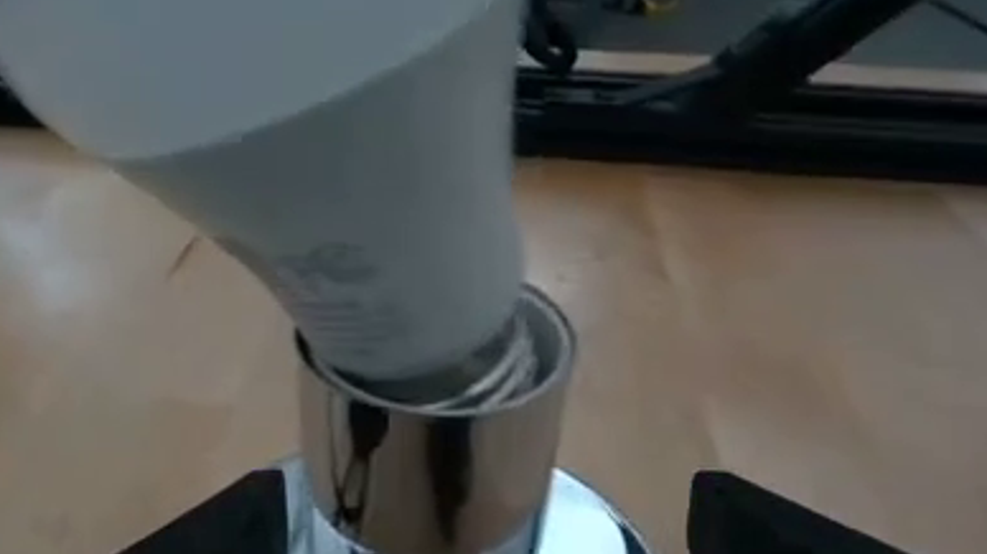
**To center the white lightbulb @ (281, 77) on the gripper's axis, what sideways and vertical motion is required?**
Left 2.1 centimetres, up 5.4 centimetres

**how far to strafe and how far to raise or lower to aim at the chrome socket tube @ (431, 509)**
Left 0.7 centimetres, down 0.1 centimetres

